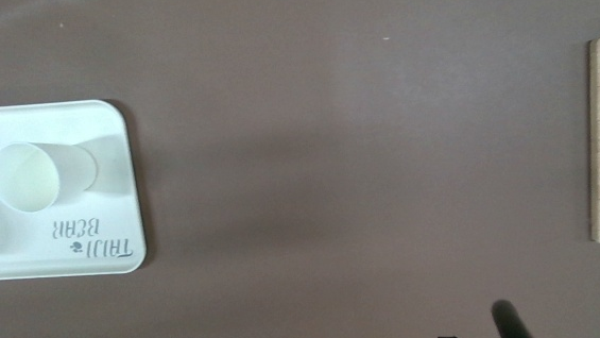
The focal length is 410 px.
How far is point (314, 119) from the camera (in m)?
0.492
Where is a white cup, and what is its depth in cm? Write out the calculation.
Pixel: (44, 175)
Edges: (48, 144), (48, 206)
Size in pixels = 206 - 144 = 62 px
True size ≈ 7.2 cm
Distance = focal length × true size / size in pixels = 410 × 7.2 / 62 = 47.6 cm
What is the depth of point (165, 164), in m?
0.511
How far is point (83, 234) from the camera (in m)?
0.531
